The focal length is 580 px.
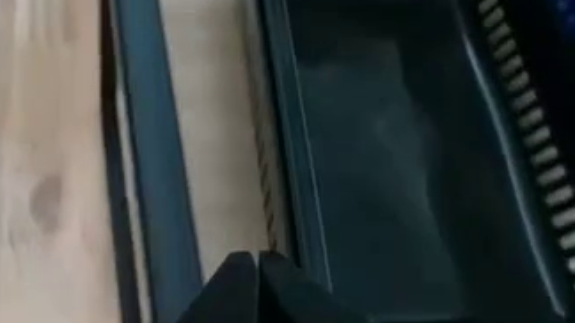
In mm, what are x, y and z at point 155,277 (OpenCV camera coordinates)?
(-29, 25, 122)

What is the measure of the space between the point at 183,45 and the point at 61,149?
162 mm

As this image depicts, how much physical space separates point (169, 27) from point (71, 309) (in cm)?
16.4

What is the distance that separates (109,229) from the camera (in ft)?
1.018

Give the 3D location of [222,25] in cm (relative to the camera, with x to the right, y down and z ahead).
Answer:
(-2.4, -4.8, 20.5)

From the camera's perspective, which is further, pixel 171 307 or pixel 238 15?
pixel 238 15

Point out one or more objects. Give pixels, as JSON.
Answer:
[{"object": "black basket", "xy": [382, 87]}]

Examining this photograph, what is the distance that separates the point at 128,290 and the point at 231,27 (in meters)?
0.161

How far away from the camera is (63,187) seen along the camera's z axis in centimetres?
31.3

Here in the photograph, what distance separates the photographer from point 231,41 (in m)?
0.203

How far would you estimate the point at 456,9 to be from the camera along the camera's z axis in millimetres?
256

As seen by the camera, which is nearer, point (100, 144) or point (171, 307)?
point (171, 307)

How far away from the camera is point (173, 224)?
12.8 cm

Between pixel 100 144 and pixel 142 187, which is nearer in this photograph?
pixel 142 187

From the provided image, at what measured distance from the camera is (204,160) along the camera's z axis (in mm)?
178

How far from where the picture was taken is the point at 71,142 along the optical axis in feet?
1.076

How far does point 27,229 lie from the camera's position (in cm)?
29.5

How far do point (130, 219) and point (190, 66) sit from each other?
0.149 metres
